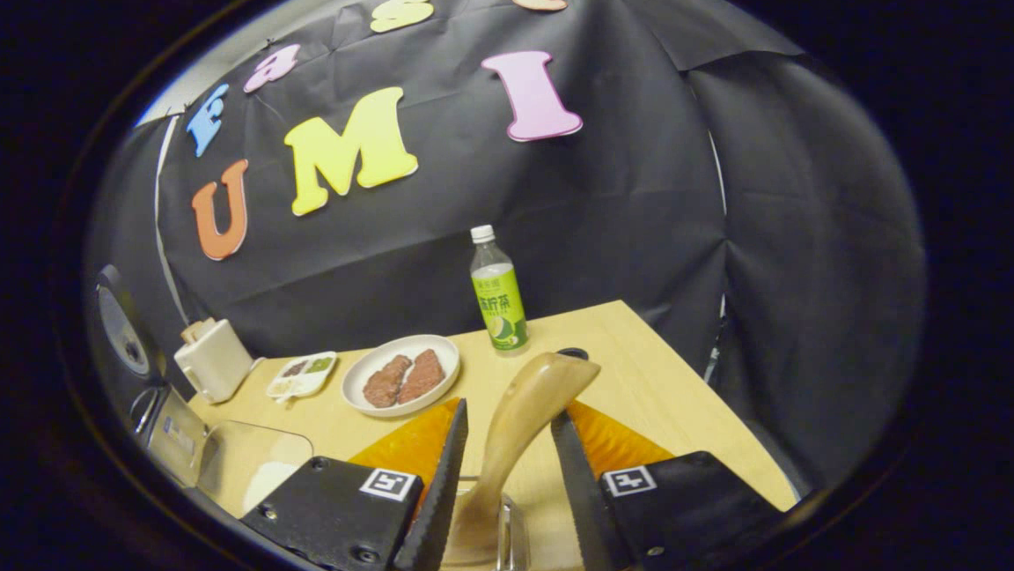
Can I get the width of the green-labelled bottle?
To grasp the green-labelled bottle, the gripper must open about 58 mm.
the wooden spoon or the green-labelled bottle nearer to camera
From the camera's viewpoint, the closer of the wooden spoon and the green-labelled bottle is the wooden spoon.
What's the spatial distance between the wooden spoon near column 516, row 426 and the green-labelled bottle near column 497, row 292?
As the crow flies, the wooden spoon to the green-labelled bottle is 273 mm.
